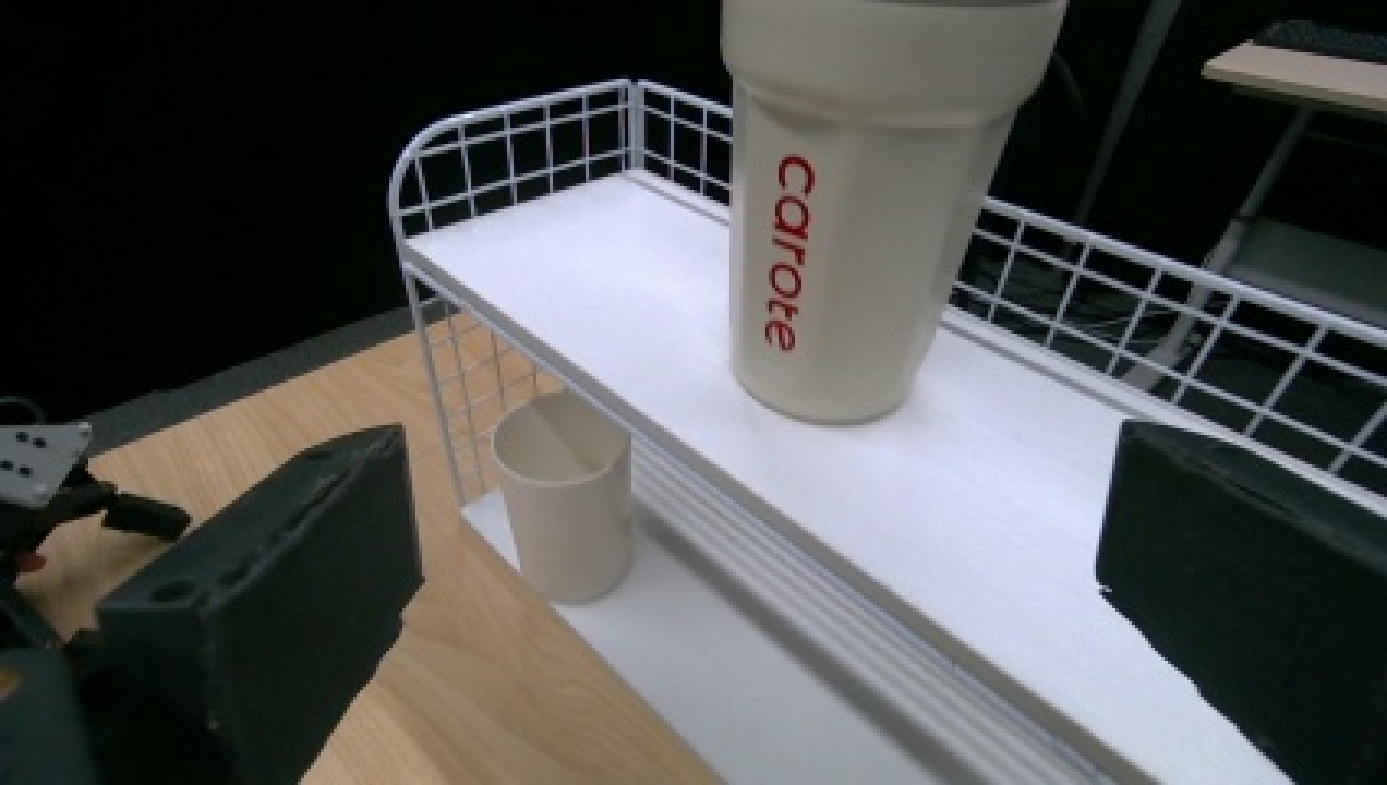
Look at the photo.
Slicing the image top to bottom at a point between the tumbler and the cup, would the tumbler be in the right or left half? right
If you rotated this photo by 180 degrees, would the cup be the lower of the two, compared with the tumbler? no
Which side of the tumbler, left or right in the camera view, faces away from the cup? right
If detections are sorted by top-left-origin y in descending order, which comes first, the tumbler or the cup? the cup
